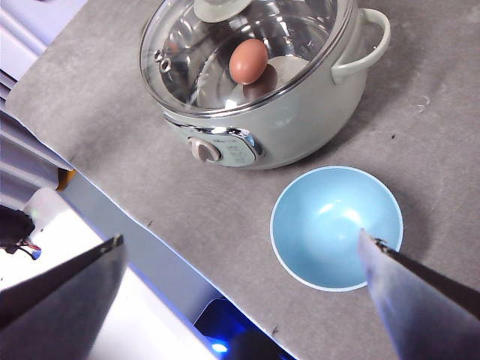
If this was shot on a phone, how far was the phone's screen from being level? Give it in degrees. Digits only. 33
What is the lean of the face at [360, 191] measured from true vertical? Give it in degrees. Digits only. 26
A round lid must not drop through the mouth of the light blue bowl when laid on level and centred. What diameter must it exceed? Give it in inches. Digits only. 4
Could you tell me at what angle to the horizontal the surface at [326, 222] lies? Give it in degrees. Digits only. 11
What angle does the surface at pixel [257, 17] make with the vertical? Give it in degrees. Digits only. 17
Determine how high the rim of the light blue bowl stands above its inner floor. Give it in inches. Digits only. 2
